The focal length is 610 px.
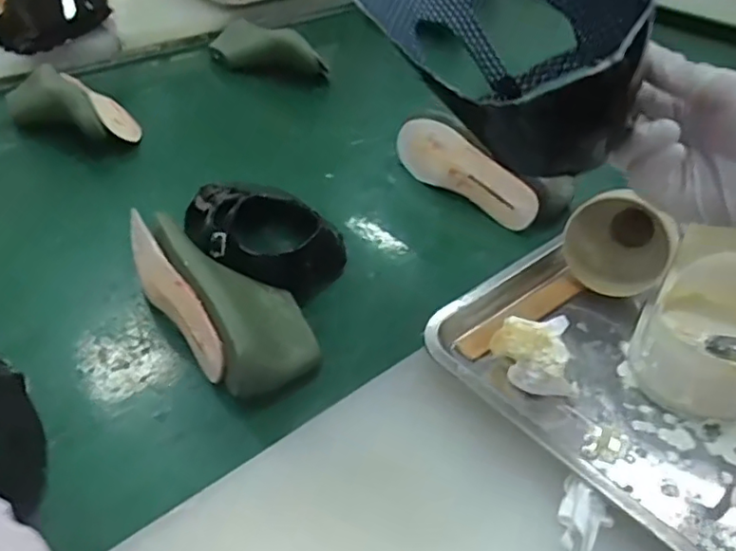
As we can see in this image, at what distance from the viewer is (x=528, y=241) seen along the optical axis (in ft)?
2.282

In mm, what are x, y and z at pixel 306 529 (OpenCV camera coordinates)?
(-38, 159, 381)

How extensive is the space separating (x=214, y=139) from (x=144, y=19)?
0.499m

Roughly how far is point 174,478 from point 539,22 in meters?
0.443

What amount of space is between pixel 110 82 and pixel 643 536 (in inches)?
42.53

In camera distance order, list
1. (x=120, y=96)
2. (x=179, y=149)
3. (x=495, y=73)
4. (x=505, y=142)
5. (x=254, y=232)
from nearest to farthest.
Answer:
(x=505, y=142), (x=495, y=73), (x=254, y=232), (x=179, y=149), (x=120, y=96)

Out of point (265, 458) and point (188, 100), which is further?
point (188, 100)

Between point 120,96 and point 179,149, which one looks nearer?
point 179,149

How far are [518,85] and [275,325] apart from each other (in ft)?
0.942

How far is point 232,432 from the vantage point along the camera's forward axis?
1.627ft

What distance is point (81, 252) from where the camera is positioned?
677 millimetres

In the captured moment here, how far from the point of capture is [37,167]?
2.671 feet

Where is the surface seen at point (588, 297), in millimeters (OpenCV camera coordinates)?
(199, 20, 547)

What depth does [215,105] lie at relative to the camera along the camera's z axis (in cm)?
101.9

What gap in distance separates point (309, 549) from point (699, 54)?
43.15 inches

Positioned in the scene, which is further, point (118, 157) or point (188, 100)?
point (188, 100)

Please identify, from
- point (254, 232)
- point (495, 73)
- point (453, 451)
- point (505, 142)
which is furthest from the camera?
point (254, 232)

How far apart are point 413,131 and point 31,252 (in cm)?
46.6

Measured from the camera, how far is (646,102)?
1.131 ft

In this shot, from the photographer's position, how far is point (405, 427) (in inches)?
17.22

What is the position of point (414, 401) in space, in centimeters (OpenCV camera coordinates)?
(3.5, 9.3, 45.0)

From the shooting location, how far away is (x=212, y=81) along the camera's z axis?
1060 mm

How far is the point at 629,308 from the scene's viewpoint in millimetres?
539
